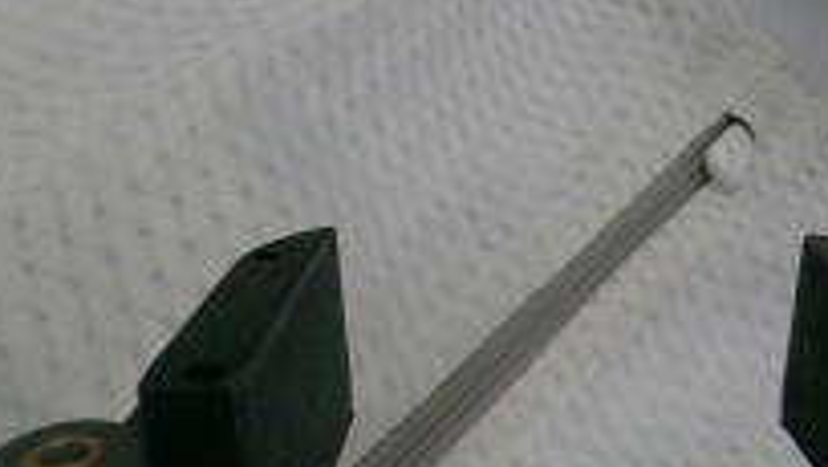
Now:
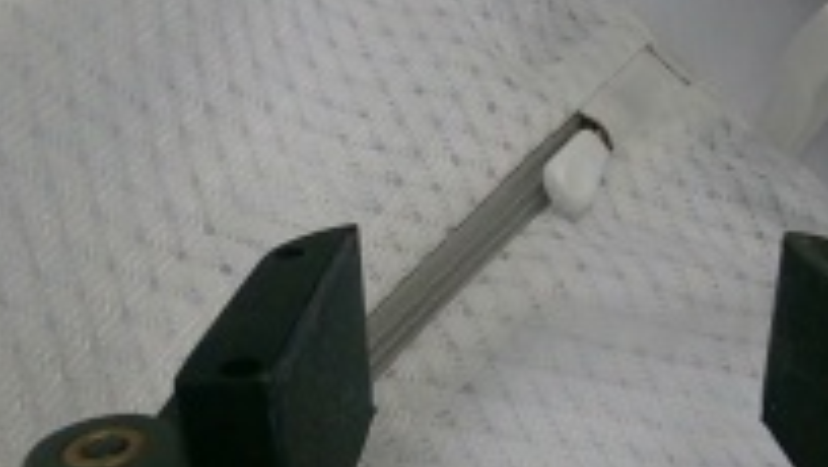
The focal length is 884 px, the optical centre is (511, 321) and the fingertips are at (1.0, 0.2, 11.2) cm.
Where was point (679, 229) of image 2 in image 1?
[811, 207]
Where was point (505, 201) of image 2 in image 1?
[674, 178]
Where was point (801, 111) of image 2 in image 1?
out of view
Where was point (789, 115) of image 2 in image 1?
out of view
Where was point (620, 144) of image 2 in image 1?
[762, 139]
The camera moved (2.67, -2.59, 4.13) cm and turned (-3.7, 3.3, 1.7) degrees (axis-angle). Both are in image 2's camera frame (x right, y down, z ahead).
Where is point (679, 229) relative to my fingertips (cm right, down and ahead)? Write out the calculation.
Same point in image 1: (811, 207)
Lens distortion: small
Without the rotation = (811, 207) rotated by (3.7, -3.3, -1.7) degrees = (754, 143)
Shift in y = 143 - 229 = -86 px
Pixels from centre = 143 - 321 = -178 px
Depth = (focal length * move down - pixels from centre * move ahead) / shift = (884 * (-2.59) - (-178) * 4.13) / (-86) = (-2289.56 - (-735.14)) / (-86) = -1554.42 / (-86) = 18.1 cm
Right of the camera = (x - centre x) * depth / focal length = (679 - 511) * 18.1 / 884 = 3.4 cm
Down from the camera = (y - centre y) * depth / focal length = (229 - 321) * 18.1 / 884 = -1.9 cm
From the fingertips = (right, down, depth) - fingertips = (3.4, -1.9, 18.1) - (1.0, 0.2, 11.2) = (2.4, -2.1, 6.9) cm
Between the fingers? no
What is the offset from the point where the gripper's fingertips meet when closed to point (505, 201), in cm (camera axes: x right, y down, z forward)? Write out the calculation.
Same point in image 1: (674, 178)
Lens distortion: small
Without the rotation = (674, 178) rotated by (3.7, -3.3, -1.7) degrees = (618, 116)
Shift in x = 618 - 505 = 113 px
Pixels from centre = 618 - 511 = 107 px
Depth = (focal length * move right - pixels from centre * move ahead) / shift = (884 * 2.67 - 107 * 4.13) / 113 = (2360.28 - 441.91) / 113 = 1918.37 / 113 = 17.0 cm
Right of the camera = (x - centre x) * depth / focal length = (505 - 511) * 17.0 / 884 = -0.1 cm
Down from the camera = (y - centre y) * depth / focal length = (201 - 321) * 17.0 / 884 = -2.3 cm
From the fingertips = (right, down, depth) - fingertips = (-0.1, -2.3, 17.0) - (1.0, 0.2, 11.2) = (-1.1, -2.5, 5.8) cm
Between the fingers? no
